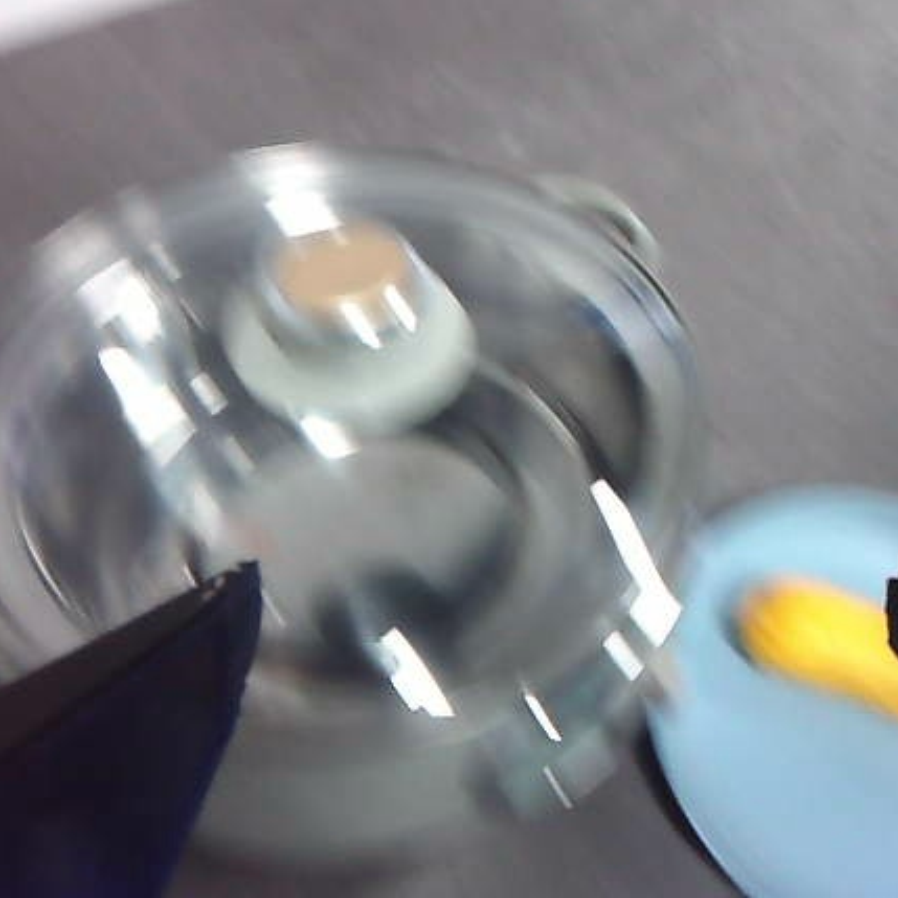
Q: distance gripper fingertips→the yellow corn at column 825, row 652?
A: Distance is 4.1 centimetres.
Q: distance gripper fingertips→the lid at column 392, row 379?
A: Distance is 16.4 centimetres.
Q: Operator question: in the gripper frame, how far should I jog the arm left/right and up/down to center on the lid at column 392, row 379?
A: Move 5.6 centimetres to the left and 2.3 centimetres down.
